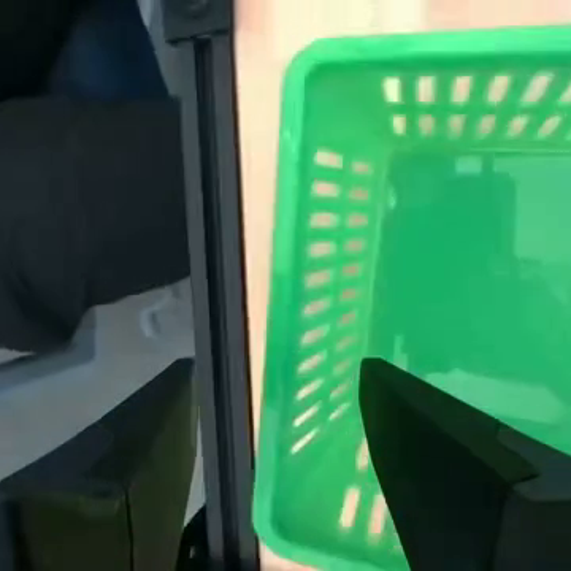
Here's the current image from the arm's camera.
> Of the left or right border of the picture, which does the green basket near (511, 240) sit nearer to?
Right.
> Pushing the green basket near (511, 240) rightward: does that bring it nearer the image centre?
No.
